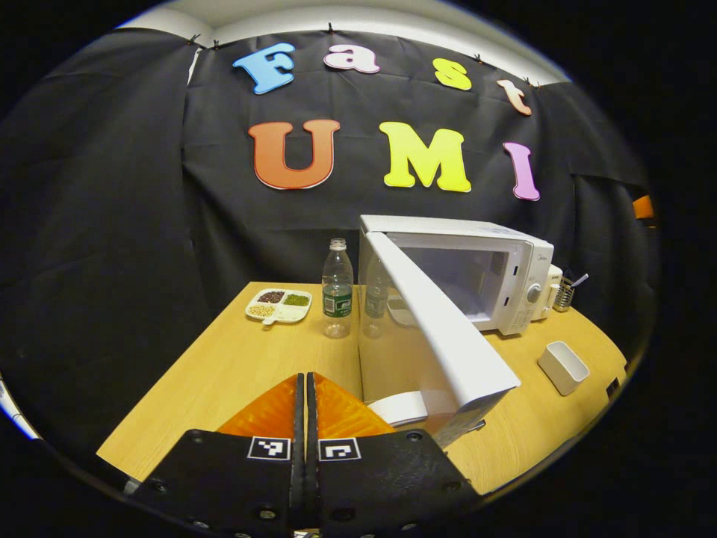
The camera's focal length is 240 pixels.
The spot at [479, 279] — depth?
51.4 cm
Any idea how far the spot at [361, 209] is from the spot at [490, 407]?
72.5 cm
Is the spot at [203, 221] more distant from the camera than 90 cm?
no
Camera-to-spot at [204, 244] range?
66.4 cm
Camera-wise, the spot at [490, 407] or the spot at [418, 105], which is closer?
the spot at [490, 407]
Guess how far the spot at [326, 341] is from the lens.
43.7 cm
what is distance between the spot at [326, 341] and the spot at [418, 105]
92.5 cm
